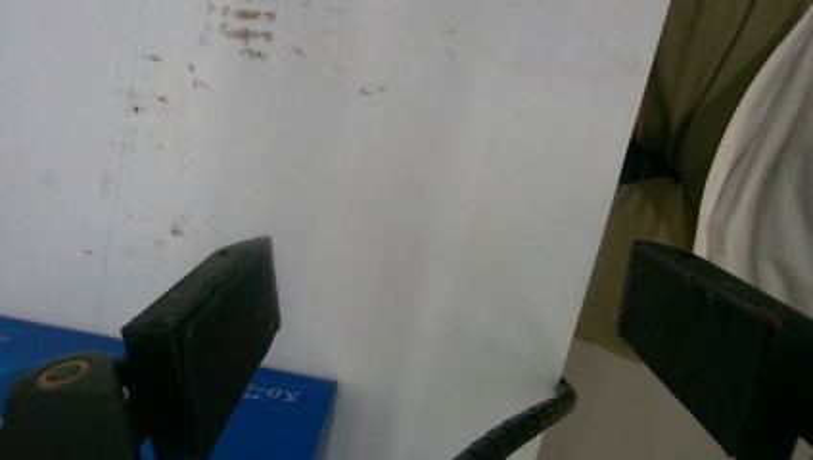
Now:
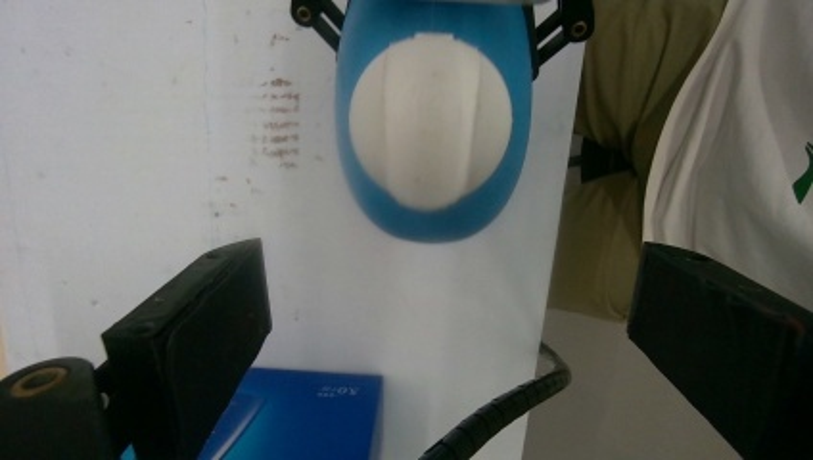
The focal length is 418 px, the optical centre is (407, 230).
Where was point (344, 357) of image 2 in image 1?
[287, 346]
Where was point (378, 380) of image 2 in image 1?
[332, 386]
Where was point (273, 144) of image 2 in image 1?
[237, 20]
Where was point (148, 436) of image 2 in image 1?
on the gripper
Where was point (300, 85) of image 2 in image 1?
out of view
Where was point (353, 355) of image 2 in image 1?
[301, 345]
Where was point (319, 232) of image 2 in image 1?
[281, 158]
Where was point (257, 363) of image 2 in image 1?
hidden
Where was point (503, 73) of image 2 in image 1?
moved
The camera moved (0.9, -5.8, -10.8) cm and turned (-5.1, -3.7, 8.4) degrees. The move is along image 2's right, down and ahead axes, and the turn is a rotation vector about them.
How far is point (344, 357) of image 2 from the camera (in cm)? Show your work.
Same point in image 1: (287, 346)
Lens distortion: small
With the camera's turn undone = (287, 346) rotated by (5.1, 3.7, -8.4) degrees = (333, 319)
Disparity in y = 319 - 357 = -38 px
Pixels from centre = 319 - 230 = 89 px
Depth = (focal length × move down - pixels from centre × move ahead) / disparity = (418 × (-5.8) - 89 × (-10.8)) / (-38) = (-2424.4 - (-961.2)) / (-38) = -1463.2 / (-38) = 38.5 cm
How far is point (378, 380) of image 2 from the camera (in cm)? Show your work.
Same point in image 1: (332, 386)
Lens distortion: small
With the camera's turn undone = (332, 386) rotated by (5.1, 3.7, -8.4) degrees = (381, 351)
Disparity in y = 351 - 380 = -29 px
Pixels from centre = 351 - 230 = 121 px
Depth = (focal length × move down - pixels from centre × move ahead) / disparity = (418 × (-5.8) - 121 × (-10.8)) / (-29) = (-2424.4 - (-1306.8)) / (-29) = -1117.6 / (-29) = 38.5 cm
